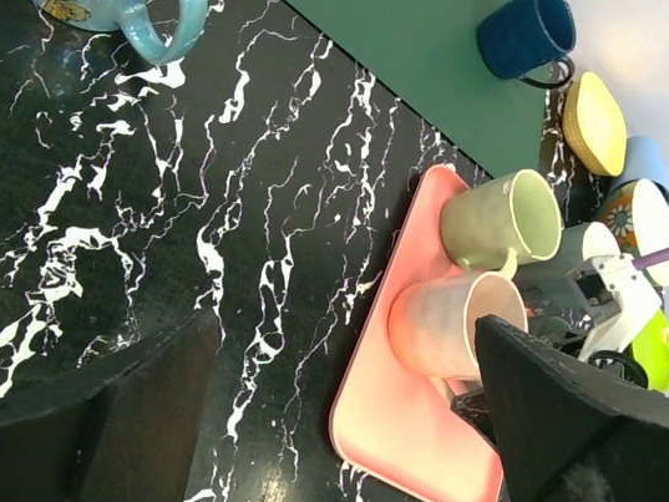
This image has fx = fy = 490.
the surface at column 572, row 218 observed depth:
0.675 meters
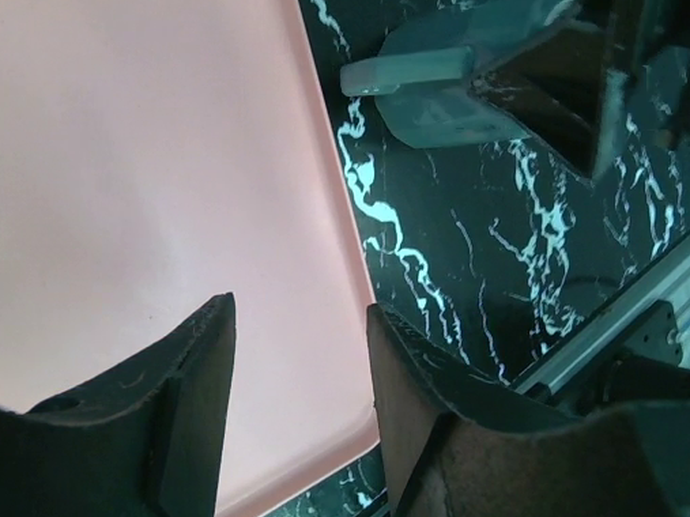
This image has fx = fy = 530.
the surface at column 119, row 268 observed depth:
0.258 meters
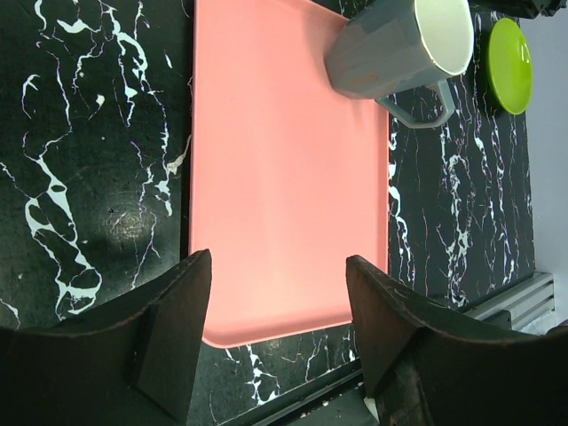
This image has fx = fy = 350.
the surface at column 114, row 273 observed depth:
0.236 meters
